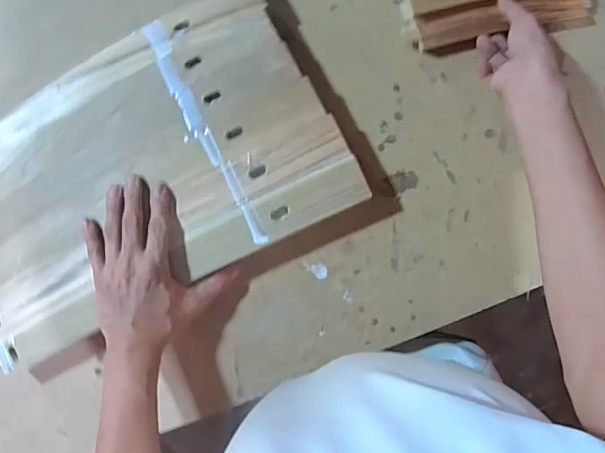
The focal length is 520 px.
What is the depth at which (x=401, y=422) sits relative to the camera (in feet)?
0.950

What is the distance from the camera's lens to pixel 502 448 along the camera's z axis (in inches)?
9.54

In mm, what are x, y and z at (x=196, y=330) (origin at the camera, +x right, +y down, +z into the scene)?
(-110, 106, 519)

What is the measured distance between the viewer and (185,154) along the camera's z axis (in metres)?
0.503

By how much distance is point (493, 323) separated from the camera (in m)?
1.249

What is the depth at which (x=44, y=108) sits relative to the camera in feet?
1.680

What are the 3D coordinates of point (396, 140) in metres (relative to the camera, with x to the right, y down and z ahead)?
(0.098, -0.093, 0.540)

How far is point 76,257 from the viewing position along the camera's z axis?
0.506 metres

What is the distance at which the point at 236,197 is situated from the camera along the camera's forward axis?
49.8 centimetres

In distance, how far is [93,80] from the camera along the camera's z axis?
51.2 centimetres

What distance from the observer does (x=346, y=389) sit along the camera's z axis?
355 millimetres
